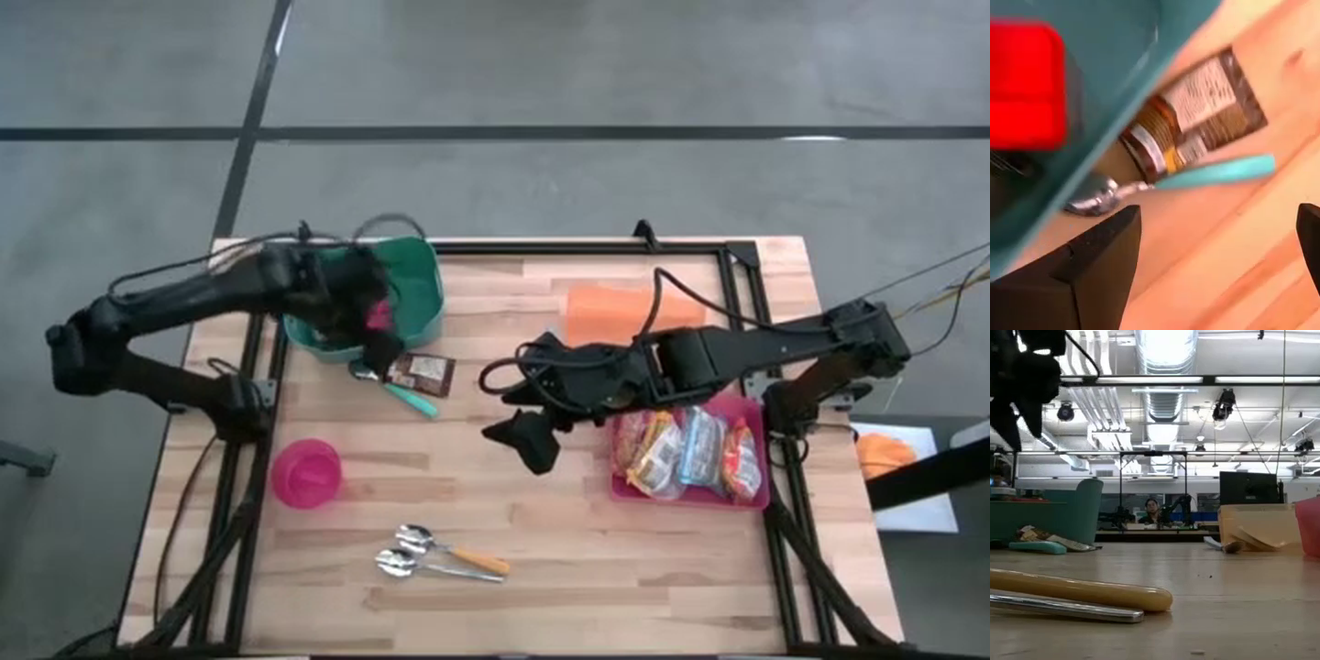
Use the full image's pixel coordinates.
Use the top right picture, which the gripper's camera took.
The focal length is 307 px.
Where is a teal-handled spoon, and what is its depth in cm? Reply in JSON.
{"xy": [1199, 172], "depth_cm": 26.0}
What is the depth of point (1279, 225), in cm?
29.2
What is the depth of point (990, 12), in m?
0.226
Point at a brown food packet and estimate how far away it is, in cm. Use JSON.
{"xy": [1195, 113], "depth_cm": 25.3}
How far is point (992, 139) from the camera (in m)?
0.156
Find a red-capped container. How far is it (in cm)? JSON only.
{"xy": [1015, 83], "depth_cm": 15.6}
